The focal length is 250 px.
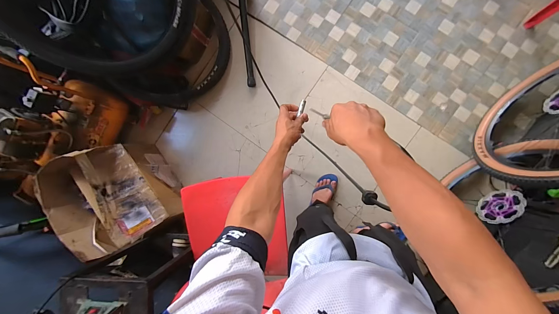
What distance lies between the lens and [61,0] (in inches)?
37.83

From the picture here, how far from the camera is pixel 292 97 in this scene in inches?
54.17

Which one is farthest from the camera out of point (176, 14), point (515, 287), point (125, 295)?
point (176, 14)

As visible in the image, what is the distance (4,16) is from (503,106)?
2.07m

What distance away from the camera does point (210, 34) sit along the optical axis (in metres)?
1.41

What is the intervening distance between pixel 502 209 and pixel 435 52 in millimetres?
852

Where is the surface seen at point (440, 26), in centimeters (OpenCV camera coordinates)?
(85.2, -69.2, 130.4)

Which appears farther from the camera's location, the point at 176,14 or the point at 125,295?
the point at 176,14

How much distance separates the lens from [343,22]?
135.1 cm

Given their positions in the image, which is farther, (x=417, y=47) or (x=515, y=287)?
(x=417, y=47)

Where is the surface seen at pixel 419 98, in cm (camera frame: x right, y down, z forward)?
(74.9, -31.1, 131.5)

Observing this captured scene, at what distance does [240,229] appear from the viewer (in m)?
0.36

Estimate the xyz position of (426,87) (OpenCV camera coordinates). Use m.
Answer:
(0.782, -0.371, 1.311)

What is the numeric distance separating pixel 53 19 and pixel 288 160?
3.770 feet

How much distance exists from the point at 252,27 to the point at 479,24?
1.20 m

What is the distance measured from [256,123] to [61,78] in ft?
2.94

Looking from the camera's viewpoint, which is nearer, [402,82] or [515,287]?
[515,287]

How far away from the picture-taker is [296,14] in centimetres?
137.0

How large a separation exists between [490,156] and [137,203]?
160.0cm

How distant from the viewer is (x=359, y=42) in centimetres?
134.3

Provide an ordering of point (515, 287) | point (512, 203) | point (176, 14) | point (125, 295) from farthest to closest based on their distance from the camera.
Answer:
point (176, 14)
point (512, 203)
point (125, 295)
point (515, 287)

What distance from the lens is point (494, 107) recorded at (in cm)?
125.2

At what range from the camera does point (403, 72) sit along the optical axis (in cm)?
132.0
